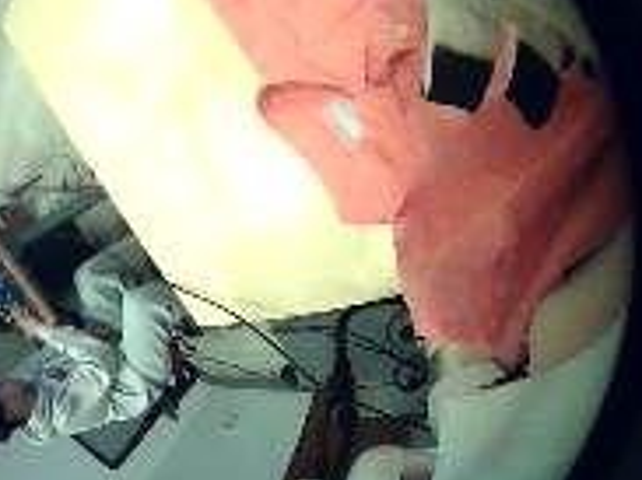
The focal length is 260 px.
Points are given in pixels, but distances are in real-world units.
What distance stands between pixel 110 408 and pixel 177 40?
1217 millimetres

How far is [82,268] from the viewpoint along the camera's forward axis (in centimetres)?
71.5

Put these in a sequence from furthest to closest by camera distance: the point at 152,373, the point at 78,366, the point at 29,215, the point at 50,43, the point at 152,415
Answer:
1. the point at 29,215
2. the point at 152,415
3. the point at 152,373
4. the point at 78,366
5. the point at 50,43

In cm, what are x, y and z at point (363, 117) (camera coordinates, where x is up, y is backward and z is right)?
(10.5, -24.0, 4.5)

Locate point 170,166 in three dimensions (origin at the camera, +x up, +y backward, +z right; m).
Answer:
(0.104, -0.306, -0.192)

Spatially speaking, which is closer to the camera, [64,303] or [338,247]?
[338,247]

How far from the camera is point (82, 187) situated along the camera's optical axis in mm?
1142

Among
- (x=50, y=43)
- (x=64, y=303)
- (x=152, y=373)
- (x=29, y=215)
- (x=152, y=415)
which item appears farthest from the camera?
(x=29, y=215)

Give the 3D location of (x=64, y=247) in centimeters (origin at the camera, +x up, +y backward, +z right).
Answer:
(-6.8, -119.6, -169.1)

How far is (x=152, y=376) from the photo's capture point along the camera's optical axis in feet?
2.623

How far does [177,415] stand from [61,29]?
1413 millimetres

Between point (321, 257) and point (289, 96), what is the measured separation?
0.643ft

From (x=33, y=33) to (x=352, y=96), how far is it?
52.2 centimetres

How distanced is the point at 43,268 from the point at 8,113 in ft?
4.421

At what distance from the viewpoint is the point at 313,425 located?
1.446 metres

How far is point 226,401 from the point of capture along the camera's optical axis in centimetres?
170.2

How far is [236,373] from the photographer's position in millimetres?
1752

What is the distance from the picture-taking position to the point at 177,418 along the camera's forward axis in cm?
94.3

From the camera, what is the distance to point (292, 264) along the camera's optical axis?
14.42 inches

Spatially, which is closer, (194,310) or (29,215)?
(194,310)

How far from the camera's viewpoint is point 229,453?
52.77 inches

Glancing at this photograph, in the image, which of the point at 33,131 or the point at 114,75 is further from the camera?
the point at 33,131

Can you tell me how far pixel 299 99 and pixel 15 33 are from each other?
553 millimetres
